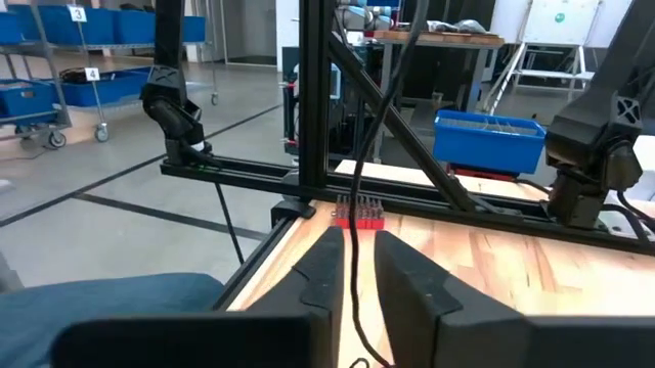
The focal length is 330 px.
Query: Tell me the gap between the fingertips and the red bit holder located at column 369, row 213. Tell me briefly.
Result: Approximately 338 millimetres.
